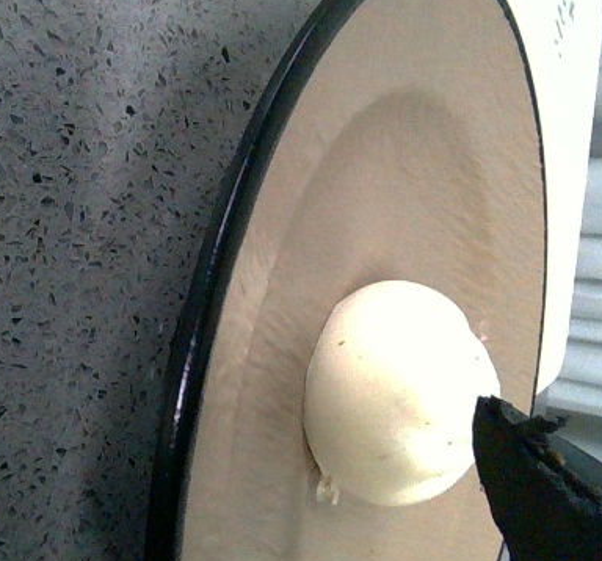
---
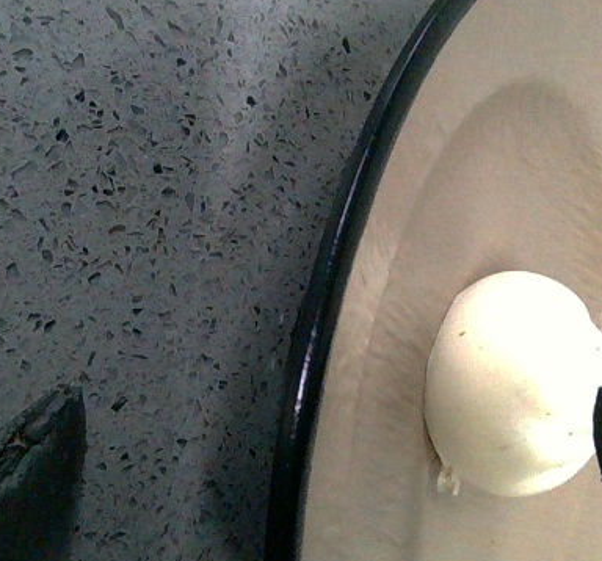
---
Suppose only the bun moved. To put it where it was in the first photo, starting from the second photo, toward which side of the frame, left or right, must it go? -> Left.
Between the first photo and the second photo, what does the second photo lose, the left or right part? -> Right.
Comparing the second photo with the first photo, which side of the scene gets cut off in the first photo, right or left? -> Left.
